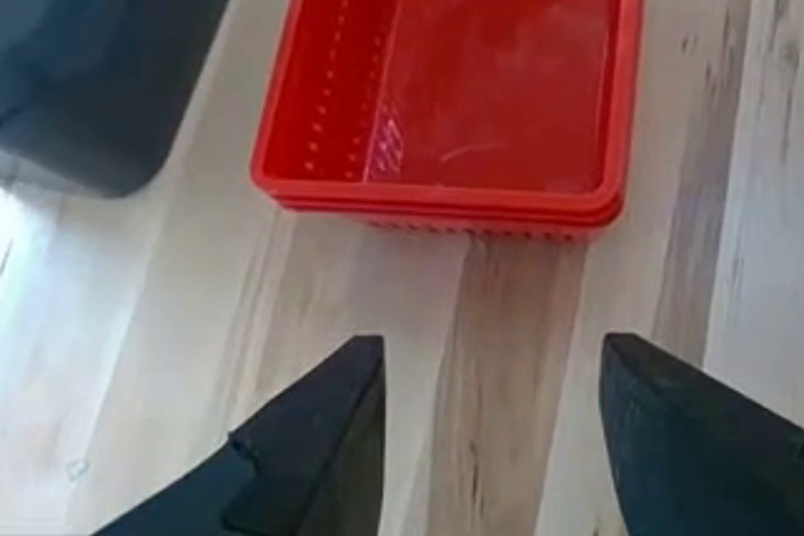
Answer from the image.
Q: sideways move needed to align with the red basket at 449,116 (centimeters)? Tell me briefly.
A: About 0.3 cm to the left.
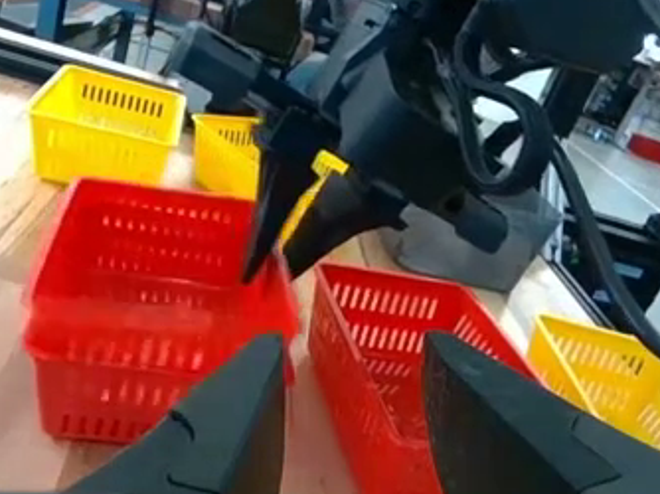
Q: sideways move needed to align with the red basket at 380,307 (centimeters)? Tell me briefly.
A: About 3.9 cm to the right.
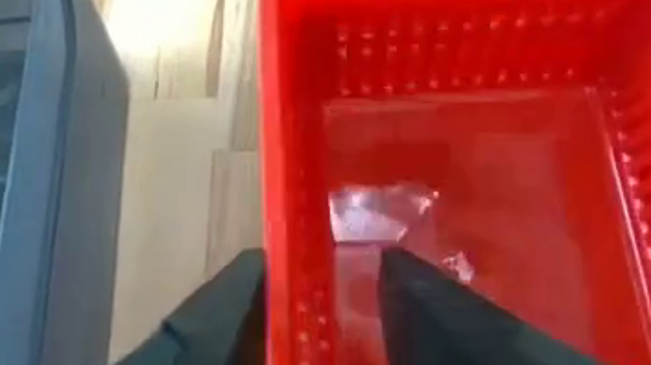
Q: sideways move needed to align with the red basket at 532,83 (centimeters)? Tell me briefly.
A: About 7.4 cm to the right.
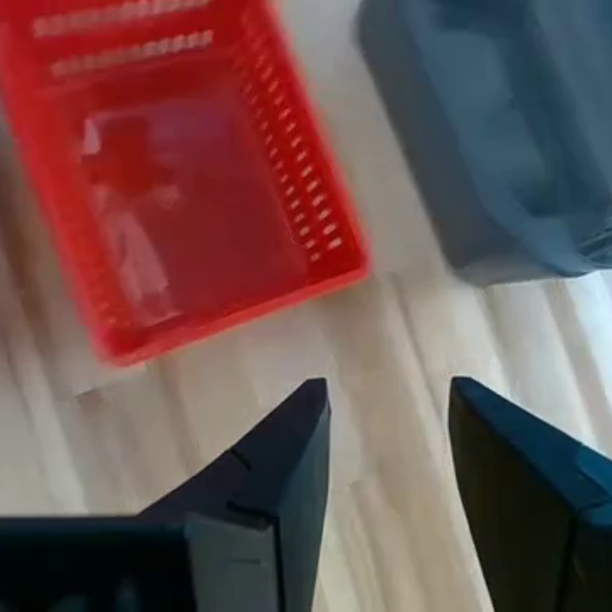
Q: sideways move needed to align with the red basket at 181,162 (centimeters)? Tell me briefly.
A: About 9.2 cm to the left.
